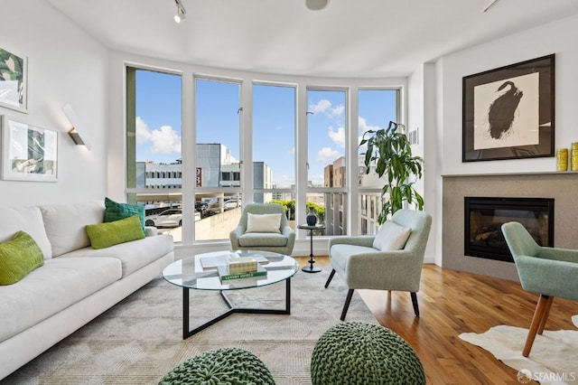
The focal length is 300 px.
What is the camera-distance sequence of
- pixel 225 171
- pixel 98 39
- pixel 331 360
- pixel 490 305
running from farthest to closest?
pixel 225 171 > pixel 98 39 > pixel 490 305 > pixel 331 360

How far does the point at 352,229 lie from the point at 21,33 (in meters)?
4.49

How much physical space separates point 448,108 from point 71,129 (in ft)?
14.8

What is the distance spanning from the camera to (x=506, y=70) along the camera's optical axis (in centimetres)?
351

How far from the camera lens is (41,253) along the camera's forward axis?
2.18 metres

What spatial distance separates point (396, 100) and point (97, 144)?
437 centimetres

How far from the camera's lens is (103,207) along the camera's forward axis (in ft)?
10.7

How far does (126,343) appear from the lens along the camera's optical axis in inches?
78.7

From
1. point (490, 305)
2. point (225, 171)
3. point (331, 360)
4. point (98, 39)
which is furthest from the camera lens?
point (225, 171)

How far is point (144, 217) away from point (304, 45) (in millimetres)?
2806

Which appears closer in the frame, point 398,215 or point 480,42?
point 398,215

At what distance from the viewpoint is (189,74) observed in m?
4.30

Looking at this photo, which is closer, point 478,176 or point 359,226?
point 478,176

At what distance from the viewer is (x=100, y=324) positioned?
2283 mm

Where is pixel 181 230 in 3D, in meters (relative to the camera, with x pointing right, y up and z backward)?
(-1.56, -0.56, -4.37)

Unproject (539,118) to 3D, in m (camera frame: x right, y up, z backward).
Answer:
(2.72, 0.80, -3.28)

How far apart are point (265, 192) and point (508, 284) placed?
10.7 feet

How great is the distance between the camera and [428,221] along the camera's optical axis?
7.92ft

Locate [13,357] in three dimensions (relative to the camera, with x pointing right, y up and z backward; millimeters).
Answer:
(-1370, -818, -1499)

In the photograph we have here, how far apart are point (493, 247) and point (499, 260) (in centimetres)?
17

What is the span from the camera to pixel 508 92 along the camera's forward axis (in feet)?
11.5

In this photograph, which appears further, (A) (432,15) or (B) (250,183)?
(B) (250,183)

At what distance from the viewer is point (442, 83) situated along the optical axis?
4047mm
